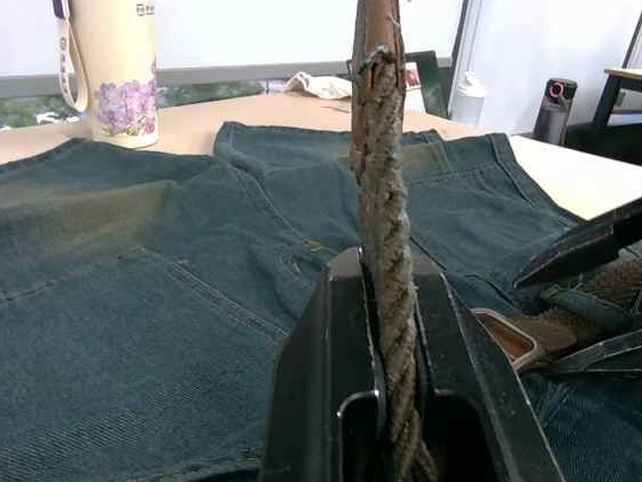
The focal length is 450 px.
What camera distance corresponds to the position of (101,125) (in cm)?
44.8

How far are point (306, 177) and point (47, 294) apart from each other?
0.21 meters

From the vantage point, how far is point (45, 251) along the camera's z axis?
268mm

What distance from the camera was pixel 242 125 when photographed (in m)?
0.53

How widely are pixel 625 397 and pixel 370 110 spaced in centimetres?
19.3

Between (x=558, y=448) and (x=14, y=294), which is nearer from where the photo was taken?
(x=558, y=448)

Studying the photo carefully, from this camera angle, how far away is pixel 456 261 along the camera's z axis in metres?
0.30

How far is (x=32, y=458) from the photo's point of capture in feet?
0.52

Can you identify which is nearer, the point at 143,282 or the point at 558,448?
the point at 558,448

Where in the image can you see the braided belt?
(384, 225)

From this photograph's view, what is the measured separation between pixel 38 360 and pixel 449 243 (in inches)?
10.05

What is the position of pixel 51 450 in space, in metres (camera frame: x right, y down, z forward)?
(-0.095, 0.074, 0.161)

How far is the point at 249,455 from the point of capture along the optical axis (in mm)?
166

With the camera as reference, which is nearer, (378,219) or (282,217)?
(378,219)

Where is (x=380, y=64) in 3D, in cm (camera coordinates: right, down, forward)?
(0.9, -2.8, 7.1)

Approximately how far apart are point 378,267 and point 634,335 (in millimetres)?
176

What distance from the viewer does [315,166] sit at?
39.8 centimetres

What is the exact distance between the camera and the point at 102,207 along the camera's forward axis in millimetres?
309
